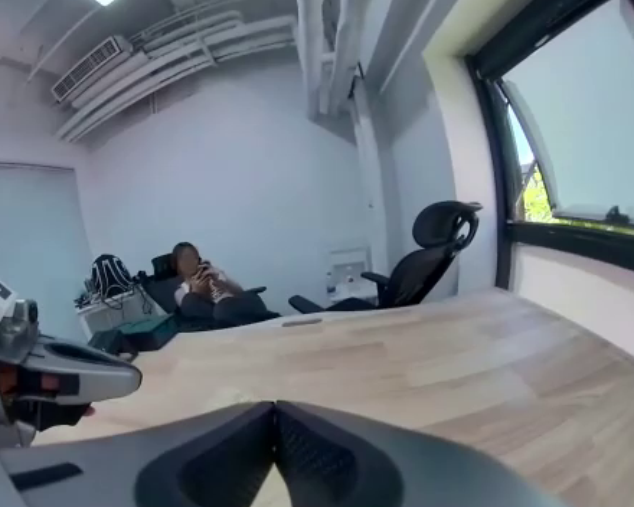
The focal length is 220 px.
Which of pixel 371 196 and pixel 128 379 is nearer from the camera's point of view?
pixel 128 379

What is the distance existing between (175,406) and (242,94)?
2.527 m

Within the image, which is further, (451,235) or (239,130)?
(239,130)

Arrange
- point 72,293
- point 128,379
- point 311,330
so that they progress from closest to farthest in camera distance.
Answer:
point 128,379 → point 311,330 → point 72,293

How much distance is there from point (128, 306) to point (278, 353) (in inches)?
80.71

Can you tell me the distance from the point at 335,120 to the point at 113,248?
9.267 feet

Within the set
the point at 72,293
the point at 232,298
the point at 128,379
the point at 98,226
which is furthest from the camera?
the point at 98,226

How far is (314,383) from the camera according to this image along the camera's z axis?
336 mm

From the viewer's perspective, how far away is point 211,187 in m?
1.957

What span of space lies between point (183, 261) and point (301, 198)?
3.856 ft

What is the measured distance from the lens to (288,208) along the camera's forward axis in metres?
2.000

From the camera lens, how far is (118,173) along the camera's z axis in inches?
74.41

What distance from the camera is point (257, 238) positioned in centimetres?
201.0

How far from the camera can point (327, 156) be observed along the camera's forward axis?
1.979 metres

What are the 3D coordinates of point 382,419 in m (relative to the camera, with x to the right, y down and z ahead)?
(0.101, 0.221, 0.246)

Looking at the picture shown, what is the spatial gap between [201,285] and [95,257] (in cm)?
224.8

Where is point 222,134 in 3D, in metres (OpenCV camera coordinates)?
(-0.867, -1.203, 1.927)

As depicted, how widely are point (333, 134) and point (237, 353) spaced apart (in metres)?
2.044

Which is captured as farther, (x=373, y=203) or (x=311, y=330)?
(x=373, y=203)

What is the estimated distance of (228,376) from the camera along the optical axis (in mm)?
367

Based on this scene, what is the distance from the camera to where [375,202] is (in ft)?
5.303

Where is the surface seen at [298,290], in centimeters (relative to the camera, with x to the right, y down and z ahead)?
(-16.8, 34.9, 205.6)

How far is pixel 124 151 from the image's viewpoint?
1882mm
